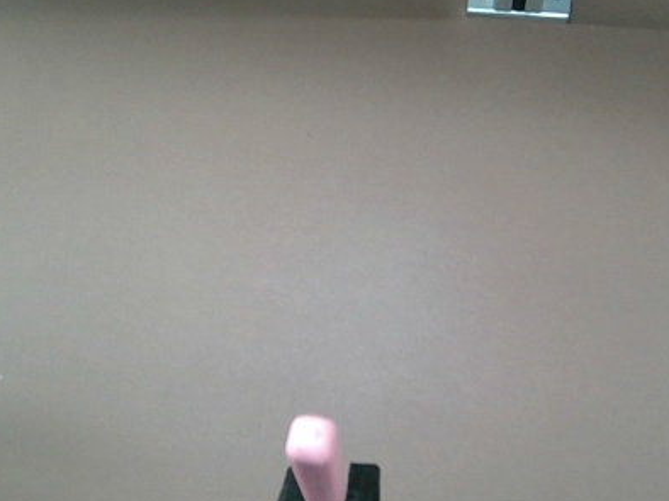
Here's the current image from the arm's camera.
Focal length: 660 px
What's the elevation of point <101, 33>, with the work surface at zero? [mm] 0 millimetres
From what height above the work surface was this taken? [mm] 465 millimetres
